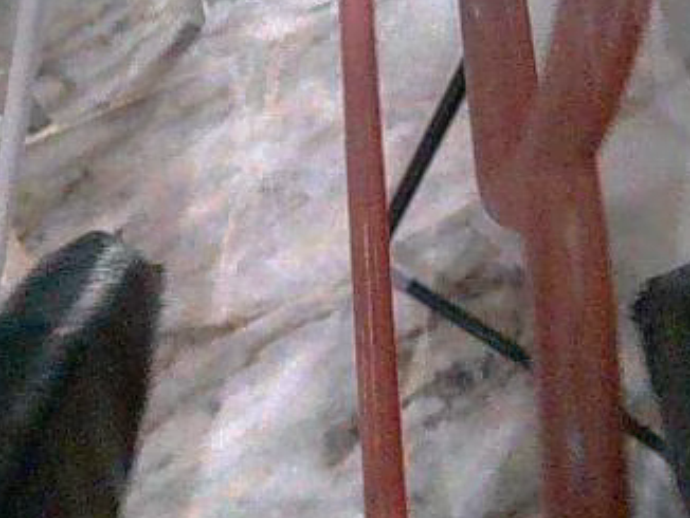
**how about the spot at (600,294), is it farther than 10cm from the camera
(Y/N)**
N.

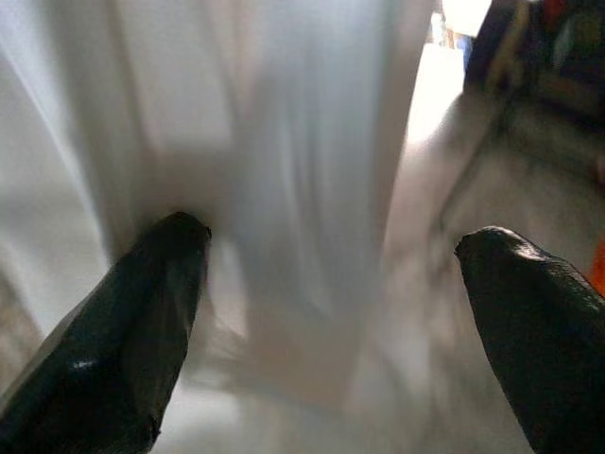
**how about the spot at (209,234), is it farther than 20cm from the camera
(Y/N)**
N.

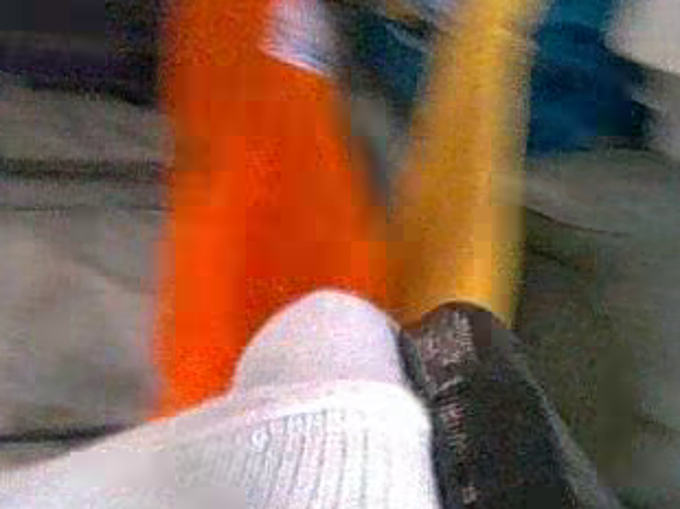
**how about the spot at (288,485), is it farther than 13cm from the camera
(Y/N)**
N.

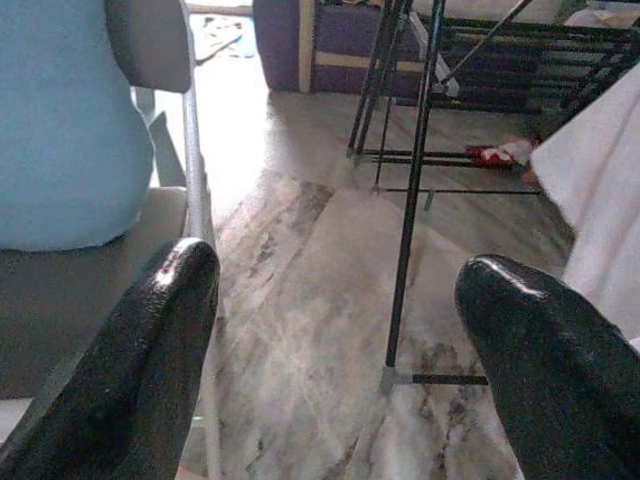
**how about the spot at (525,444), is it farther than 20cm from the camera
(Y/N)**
N.

